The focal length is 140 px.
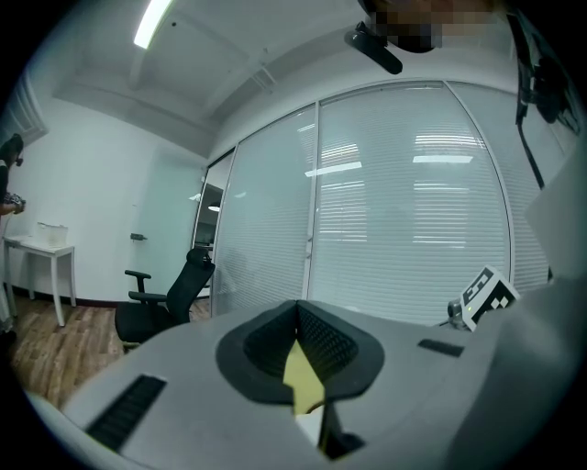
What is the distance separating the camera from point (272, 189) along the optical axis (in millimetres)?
993

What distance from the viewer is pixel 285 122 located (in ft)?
3.550

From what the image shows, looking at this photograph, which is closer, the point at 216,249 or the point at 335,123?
the point at 335,123

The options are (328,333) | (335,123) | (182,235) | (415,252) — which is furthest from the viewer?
(182,235)

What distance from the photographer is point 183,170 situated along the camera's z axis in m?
1.594

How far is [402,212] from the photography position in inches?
21.31

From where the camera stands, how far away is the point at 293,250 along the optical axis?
0.813m

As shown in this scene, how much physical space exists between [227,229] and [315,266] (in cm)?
89.8

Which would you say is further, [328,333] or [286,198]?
[286,198]

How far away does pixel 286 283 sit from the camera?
80.1 centimetres

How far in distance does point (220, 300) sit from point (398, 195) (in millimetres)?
1543

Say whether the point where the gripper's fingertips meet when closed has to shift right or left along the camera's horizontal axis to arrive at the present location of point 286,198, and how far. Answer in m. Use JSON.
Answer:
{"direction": "left", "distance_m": 0.057}

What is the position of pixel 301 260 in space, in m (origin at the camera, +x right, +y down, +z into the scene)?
(0.042, 0.148, 0.779)

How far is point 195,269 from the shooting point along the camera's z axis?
0.991 metres

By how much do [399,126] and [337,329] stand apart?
1.046 metres

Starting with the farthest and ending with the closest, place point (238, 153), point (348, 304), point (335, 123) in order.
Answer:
point (238, 153) → point (335, 123) → point (348, 304)

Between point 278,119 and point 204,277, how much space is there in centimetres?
158.2

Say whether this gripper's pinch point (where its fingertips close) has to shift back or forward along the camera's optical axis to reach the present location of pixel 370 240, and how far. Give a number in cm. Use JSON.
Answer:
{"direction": "forward", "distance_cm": 49.5}

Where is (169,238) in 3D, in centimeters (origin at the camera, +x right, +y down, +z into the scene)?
(-164.0, 4.9, 145.2)

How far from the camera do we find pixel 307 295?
28.02 inches

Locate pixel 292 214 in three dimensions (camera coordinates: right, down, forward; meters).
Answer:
(-0.011, -0.128, 0.865)

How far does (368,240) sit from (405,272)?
226 mm

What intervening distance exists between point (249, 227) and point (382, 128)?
1.147m

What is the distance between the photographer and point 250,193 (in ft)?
3.677

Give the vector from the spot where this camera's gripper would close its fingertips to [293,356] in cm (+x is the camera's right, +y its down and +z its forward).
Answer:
(-0.8, 36.6, 27.2)

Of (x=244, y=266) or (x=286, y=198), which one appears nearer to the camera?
(x=286, y=198)

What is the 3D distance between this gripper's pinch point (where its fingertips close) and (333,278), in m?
0.614
